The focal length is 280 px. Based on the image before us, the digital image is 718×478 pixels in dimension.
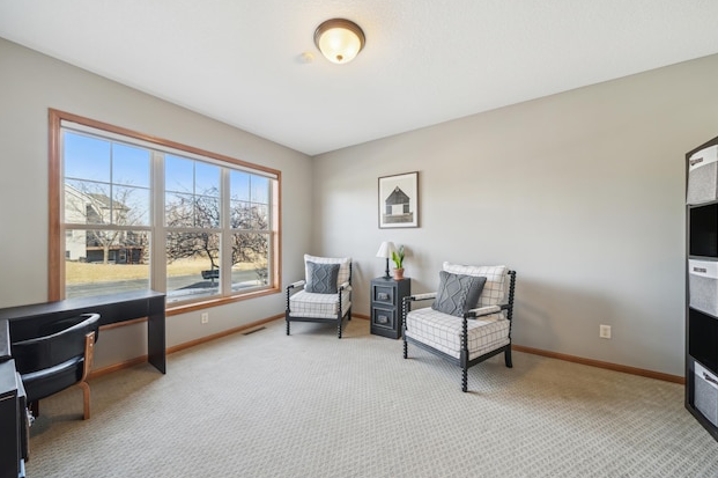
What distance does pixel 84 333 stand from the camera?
1.78m

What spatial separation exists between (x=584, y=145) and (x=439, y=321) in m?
2.18

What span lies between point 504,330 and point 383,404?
1321mm

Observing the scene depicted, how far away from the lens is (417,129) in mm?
3675

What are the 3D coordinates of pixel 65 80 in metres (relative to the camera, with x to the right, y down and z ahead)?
(-2.44, -1.32, 2.28)

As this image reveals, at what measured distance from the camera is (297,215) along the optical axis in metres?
4.52

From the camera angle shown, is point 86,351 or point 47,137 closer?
point 86,351

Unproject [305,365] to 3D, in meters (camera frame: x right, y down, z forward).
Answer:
(-0.51, 1.21, 2.66)

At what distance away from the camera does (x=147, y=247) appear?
287cm

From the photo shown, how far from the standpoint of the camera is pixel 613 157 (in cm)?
255

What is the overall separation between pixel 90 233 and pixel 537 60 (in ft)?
13.6

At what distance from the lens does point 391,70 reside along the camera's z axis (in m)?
2.38

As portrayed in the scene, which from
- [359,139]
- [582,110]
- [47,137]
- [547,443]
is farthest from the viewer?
[359,139]

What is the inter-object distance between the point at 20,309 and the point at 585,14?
4366mm

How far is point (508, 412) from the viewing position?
1.94 metres

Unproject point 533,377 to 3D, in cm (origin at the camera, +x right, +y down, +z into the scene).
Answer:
(152, 121, 242)

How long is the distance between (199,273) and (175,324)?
0.63 meters

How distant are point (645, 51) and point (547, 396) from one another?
109 inches

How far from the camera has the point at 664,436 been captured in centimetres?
170

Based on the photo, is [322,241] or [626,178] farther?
[322,241]

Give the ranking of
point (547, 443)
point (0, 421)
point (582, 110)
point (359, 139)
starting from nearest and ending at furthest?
point (0, 421) < point (547, 443) < point (582, 110) < point (359, 139)

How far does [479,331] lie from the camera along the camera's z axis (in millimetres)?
2338
